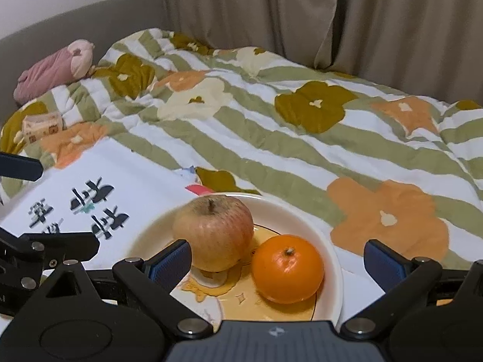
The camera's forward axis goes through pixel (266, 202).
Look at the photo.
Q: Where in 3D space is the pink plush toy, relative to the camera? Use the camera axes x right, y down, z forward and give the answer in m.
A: (-0.889, -0.413, 0.834)
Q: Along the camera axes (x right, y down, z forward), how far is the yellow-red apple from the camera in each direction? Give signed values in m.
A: (-0.049, 0.047, 0.226)
